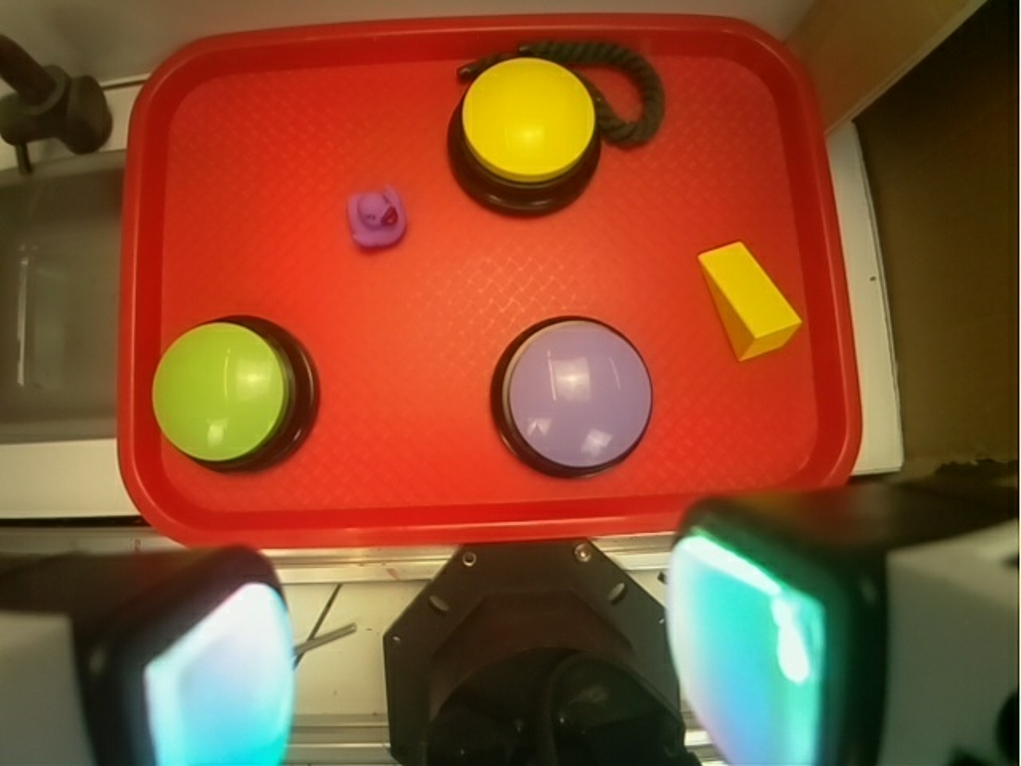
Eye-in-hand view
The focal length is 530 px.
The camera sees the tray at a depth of 29.4 cm.
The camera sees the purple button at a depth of 27.2 cm.
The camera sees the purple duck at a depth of 29.4 cm.
